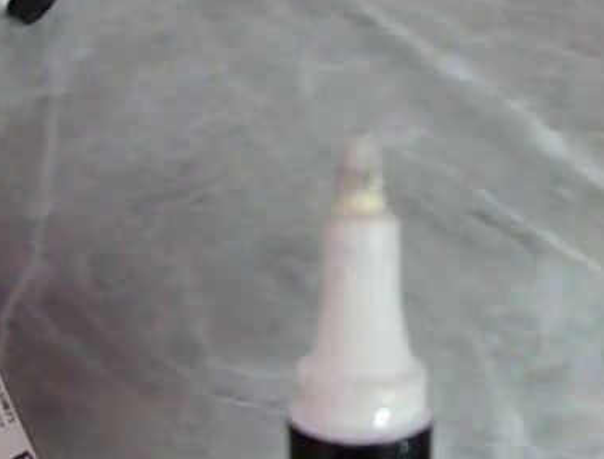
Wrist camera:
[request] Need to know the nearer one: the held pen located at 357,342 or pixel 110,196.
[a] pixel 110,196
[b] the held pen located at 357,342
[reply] b
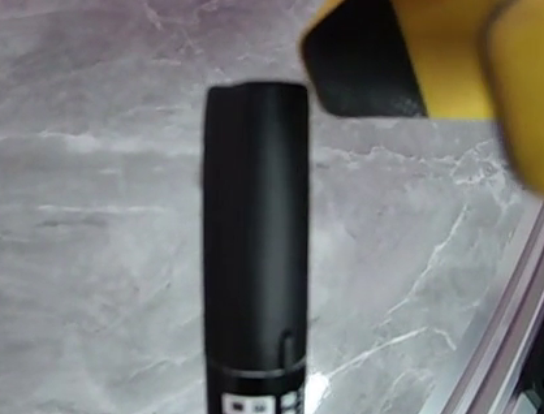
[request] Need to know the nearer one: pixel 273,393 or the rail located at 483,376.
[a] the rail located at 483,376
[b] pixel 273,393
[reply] b
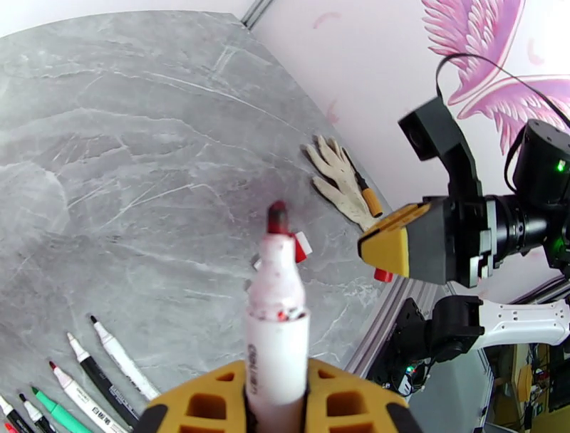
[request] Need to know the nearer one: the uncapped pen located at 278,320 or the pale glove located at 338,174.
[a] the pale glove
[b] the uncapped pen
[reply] b
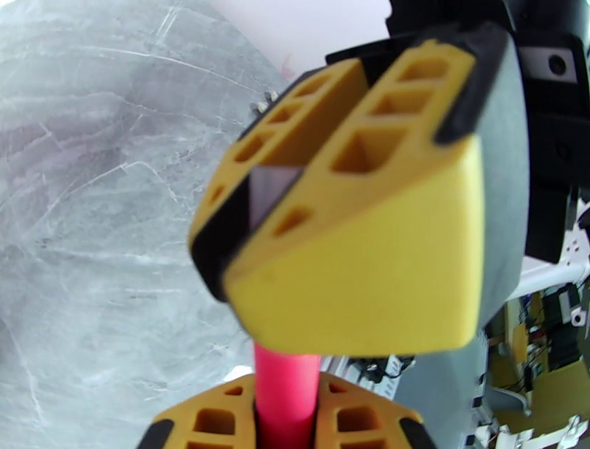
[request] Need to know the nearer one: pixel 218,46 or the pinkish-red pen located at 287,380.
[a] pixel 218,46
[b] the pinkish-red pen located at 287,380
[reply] b
